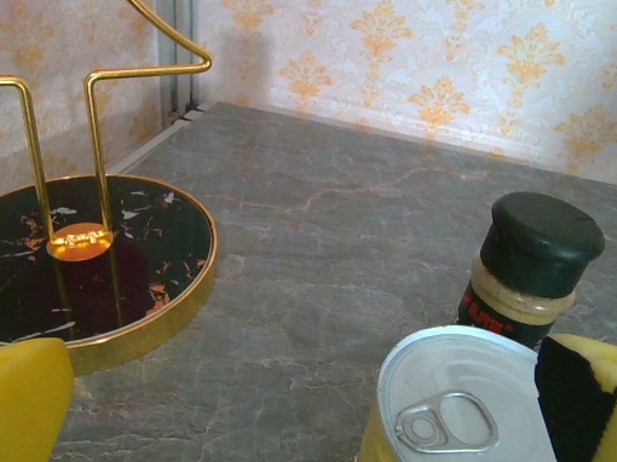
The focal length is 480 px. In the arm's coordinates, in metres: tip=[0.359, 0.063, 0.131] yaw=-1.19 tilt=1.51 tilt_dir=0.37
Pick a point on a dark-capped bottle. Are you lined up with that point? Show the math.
Dark-capped bottle: pixel (535, 258)
Spot straight below the gripper: below the image
Error right in the image ≈ 0.090 m
Error up in the image ≈ 0.074 m
Image right, in the arm's axes = (cos(yaw), sin(yaw)) = (cos(-1.19), sin(-1.19)) = (0.372, -0.928)
Image up, in the arm's axes = (-sin(yaw), cos(yaw)) = (0.928, 0.372)
Move = error right × image right + error up × image up = 0.090 × (0.372, -0.928) + 0.074 × (0.928, 0.372) = (0.102, -0.056) m
Goal = tip + move = (0.359, 0.063) + (0.102, -0.056) = (0.461, 0.007) m
Length of the move = √(0.102² + (-0.056)²) = 0.116 m
Lined up (within 0.02 m)? 0.116 ≥ 0.02, so no
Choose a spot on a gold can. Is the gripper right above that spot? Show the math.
Gold can: pixel (462, 403)
Spot straight below the gripper: below the image
Error right in the image ≈ 0.061 m
Error up in the image ≈ 0.038 m
Image right, in the arm's axes = (cos(yaw), sin(yaw)) = (cos(-1.19), sin(-1.19)) = (0.372, -0.928)
Image up, in the arm's axes = (-sin(yaw), cos(yaw)) = (0.928, 0.372)
Move = error right × image right + error up × image up = 0.061 × (0.372, -0.928) + 0.038 × (0.928, 0.372) = (0.058, -0.042) m
Goal = tip + move = (0.359, 0.063) + (0.058, -0.042) = (0.417, 0.021) m
Length of the move = √(0.058² + (-0.042)²) = 0.072 m
Lined up (within 0.02 m)? 0.072 ≥ 0.02, so no
